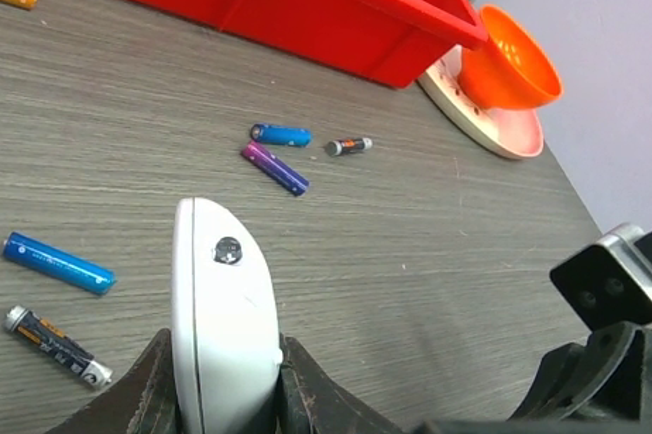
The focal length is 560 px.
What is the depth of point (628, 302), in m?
0.239
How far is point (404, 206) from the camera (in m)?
0.391
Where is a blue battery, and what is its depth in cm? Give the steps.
Pixel: (24, 251)
Endpoints: (4, 242), (111, 286)
Size in the image = sqrt((111 - 4)^2 + (286 - 242)^2) = 116 px
Real size: about 4.2 cm
Depth = focal length * real size / size in the image = 560 * 4.2 / 116 = 20.3 cm
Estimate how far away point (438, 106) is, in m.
0.504
